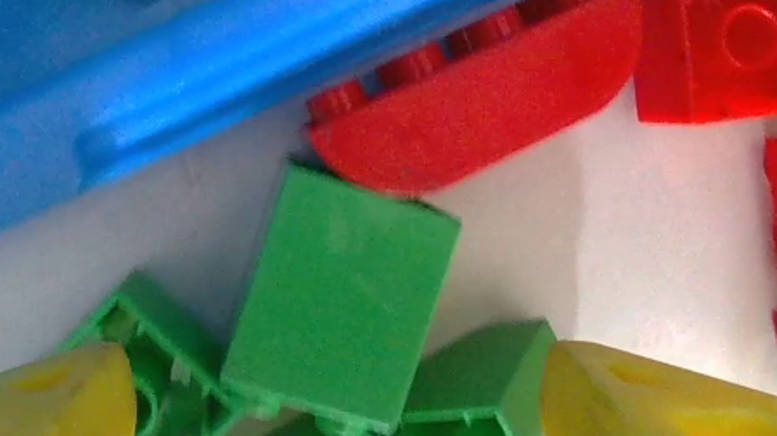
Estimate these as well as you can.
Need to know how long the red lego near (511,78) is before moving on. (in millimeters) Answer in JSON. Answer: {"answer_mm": 60}
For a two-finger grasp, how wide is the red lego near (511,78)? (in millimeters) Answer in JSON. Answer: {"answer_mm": 23}
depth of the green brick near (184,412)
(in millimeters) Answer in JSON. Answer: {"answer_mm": 124}
